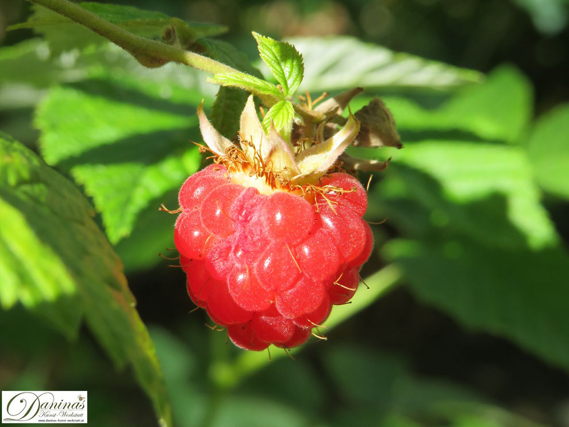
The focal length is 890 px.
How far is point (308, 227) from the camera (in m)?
0.07
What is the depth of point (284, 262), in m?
0.07
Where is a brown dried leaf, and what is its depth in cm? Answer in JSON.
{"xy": [376, 126], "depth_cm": 8.2}
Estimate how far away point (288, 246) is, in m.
0.07
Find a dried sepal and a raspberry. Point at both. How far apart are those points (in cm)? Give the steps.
Dried sepal: pixel (326, 151), depth ≈ 7.7 cm
Raspberry: pixel (270, 233), depth ≈ 7.4 cm
Gap in the image plane ≈ 0.9 cm
Depth gap = 7.7 - 7.4 = 0.3 cm
Total distance = √(gap in the image plane² + depth gap²) = √(0.9² + 0.3²) = 0.9 cm
